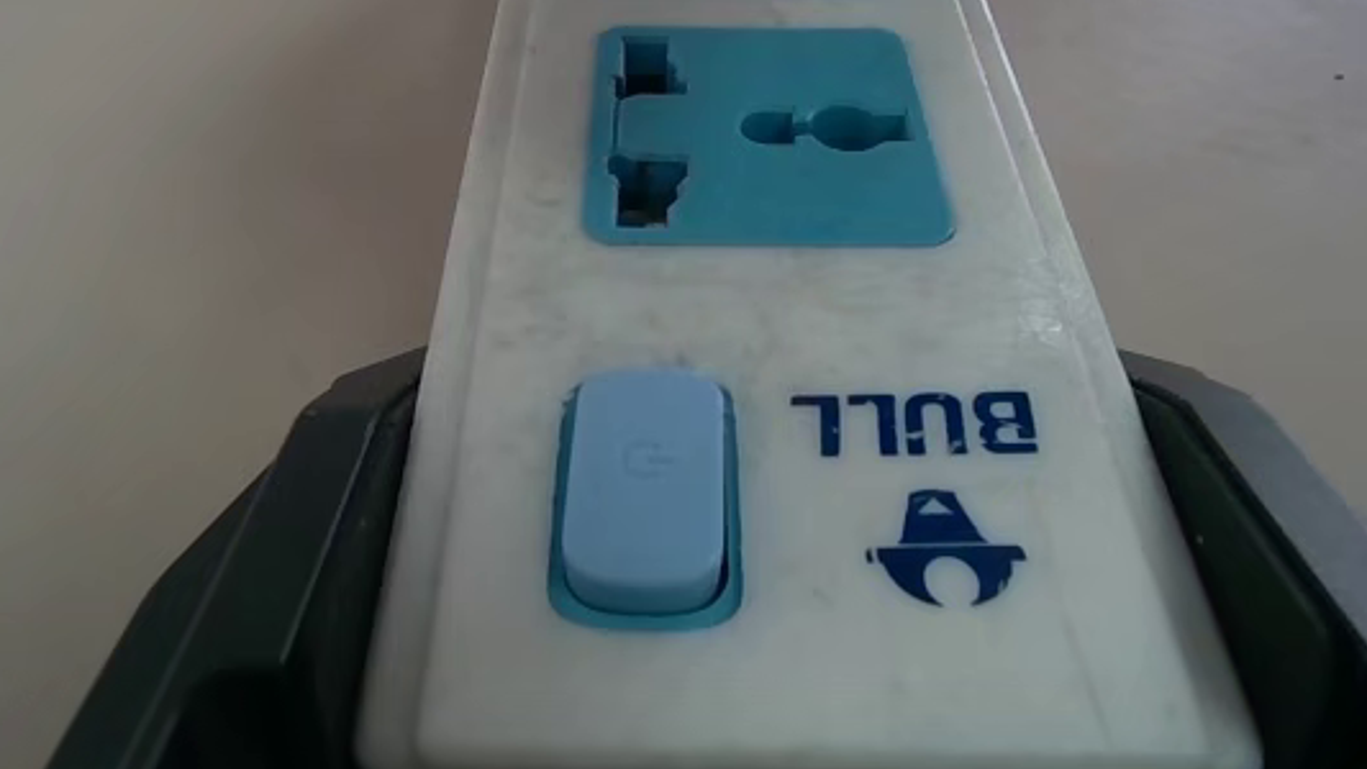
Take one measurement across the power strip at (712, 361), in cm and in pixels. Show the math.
Actual size ≈ 5.6 cm
Edges: (441, 311), (1144, 441)
Size in the image = √((1144 − 441)² + (441 − 311)²) = 715 px
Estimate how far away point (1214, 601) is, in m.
0.069
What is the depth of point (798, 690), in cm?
6.4
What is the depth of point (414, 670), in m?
0.065
